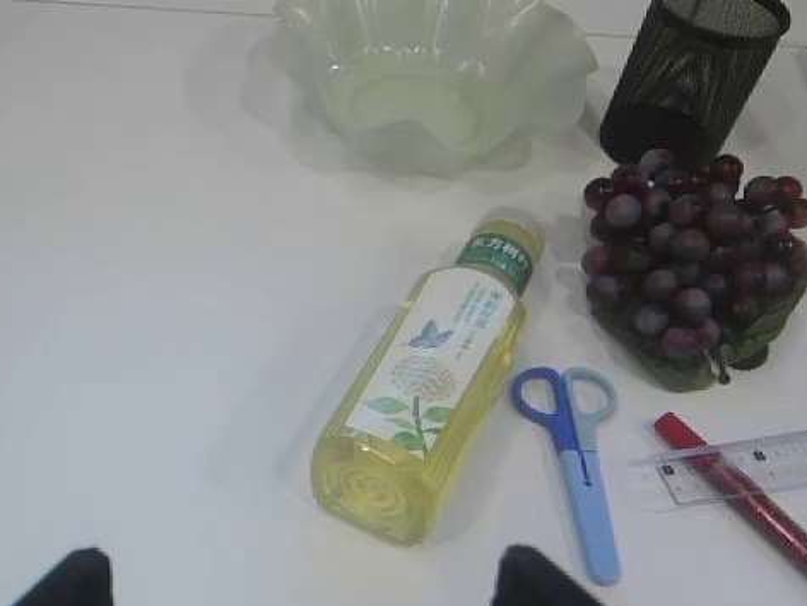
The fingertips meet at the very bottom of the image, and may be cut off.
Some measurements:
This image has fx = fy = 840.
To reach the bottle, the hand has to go right.
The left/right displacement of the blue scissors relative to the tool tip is 0.139 meters to the right.
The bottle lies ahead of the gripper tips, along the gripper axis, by 0.240 meters.
